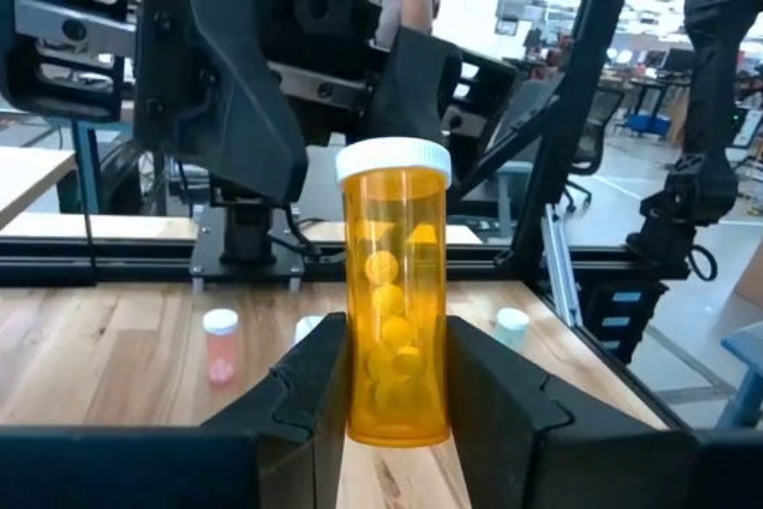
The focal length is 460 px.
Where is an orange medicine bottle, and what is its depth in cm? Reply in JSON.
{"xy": [397, 296], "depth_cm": 9.4}
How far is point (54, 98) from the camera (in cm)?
15.8
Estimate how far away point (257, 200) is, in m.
0.50
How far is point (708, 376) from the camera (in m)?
1.90
